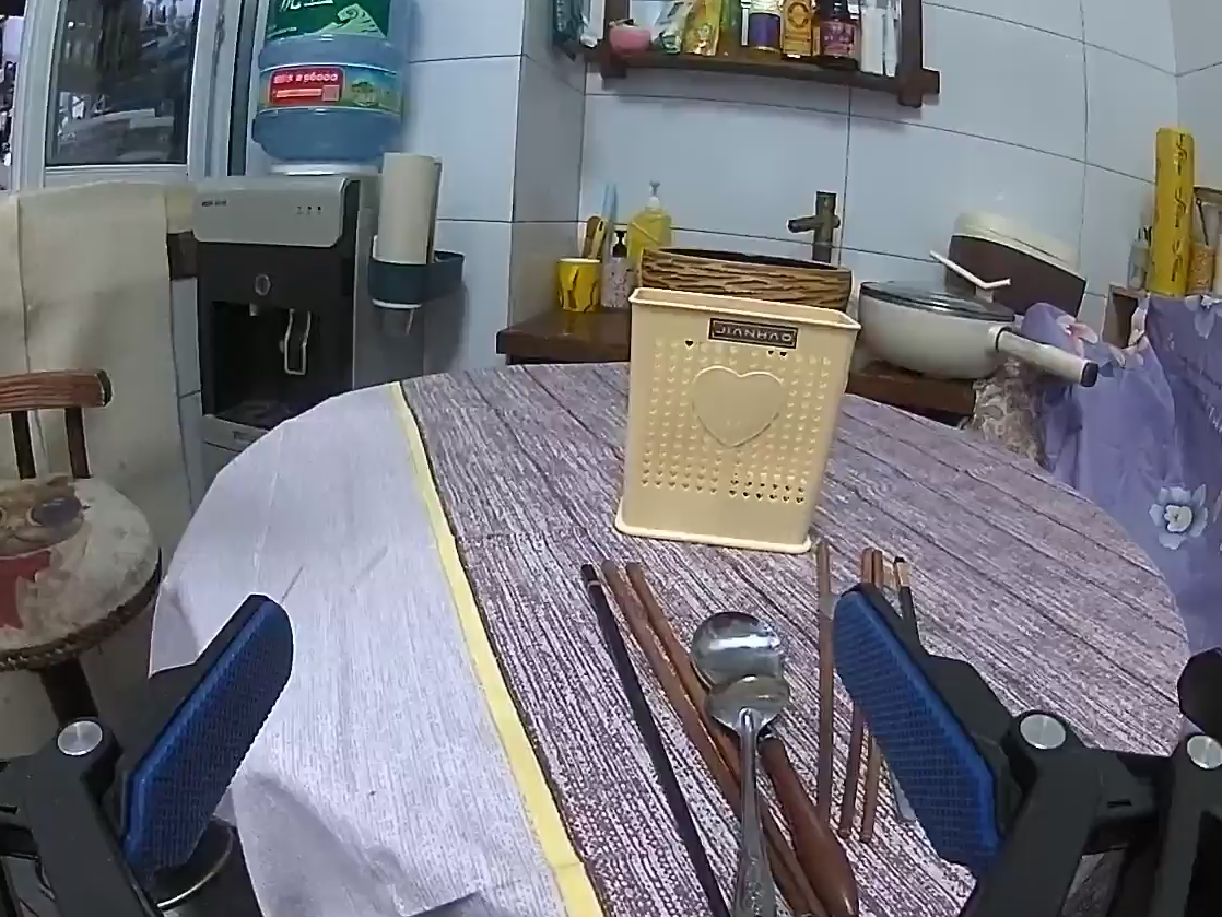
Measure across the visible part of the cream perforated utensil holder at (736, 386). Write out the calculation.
Real size: about 12.9 cm
Edges: (629, 410), (833, 432)
Apparent size = sqrt((833 - 629)^2 + (432 - 410)^2) = 205 px
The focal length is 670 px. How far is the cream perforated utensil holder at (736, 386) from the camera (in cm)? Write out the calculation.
Depth = focal length * real size / apparent size = 670 * 12.9 / 205 = 42.2 cm
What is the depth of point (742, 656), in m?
0.284
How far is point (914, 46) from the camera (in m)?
1.132
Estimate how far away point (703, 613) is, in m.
0.347
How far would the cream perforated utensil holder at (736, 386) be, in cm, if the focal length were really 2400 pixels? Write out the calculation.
Depth = focal length * real size / apparent size = 2400 * 12.9 / 205 = 151.0 cm
